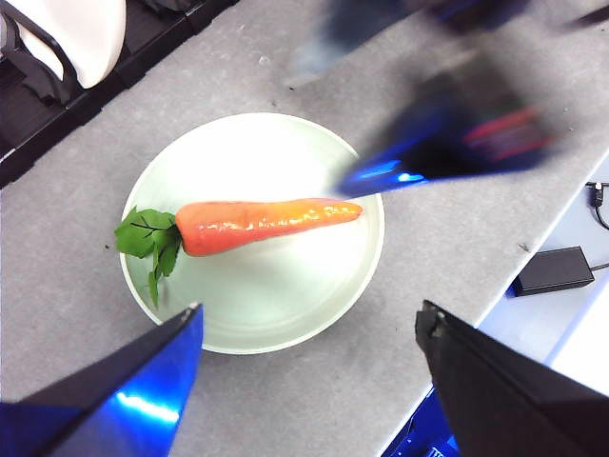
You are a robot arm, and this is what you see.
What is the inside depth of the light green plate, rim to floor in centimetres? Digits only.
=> 2.1
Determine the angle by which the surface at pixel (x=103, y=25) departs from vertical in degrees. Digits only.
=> 30
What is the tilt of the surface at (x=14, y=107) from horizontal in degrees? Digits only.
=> 6
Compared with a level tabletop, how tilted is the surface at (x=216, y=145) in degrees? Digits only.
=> 42
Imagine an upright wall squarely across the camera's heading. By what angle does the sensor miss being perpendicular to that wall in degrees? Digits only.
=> 25
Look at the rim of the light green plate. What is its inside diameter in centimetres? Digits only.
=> 19.3
